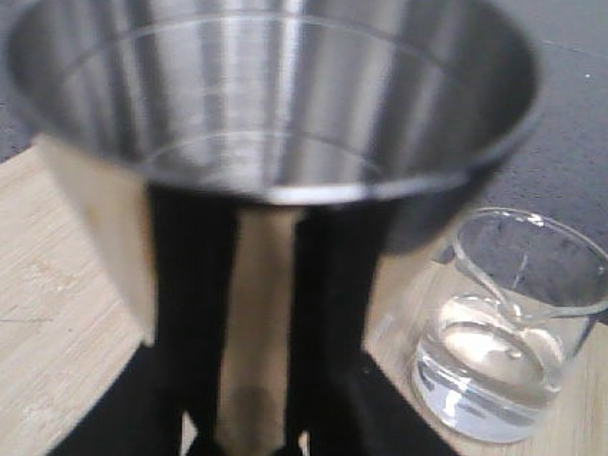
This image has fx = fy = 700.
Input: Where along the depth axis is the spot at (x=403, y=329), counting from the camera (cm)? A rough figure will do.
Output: 28 centimeters
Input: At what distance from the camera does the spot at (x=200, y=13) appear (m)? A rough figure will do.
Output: 0.09 meters
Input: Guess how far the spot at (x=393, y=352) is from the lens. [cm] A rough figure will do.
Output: 27 centimeters
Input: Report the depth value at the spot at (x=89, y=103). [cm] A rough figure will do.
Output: 8 centimeters
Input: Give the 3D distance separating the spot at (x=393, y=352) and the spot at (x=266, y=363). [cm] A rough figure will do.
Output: 20 centimeters
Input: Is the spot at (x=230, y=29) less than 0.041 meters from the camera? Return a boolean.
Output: false
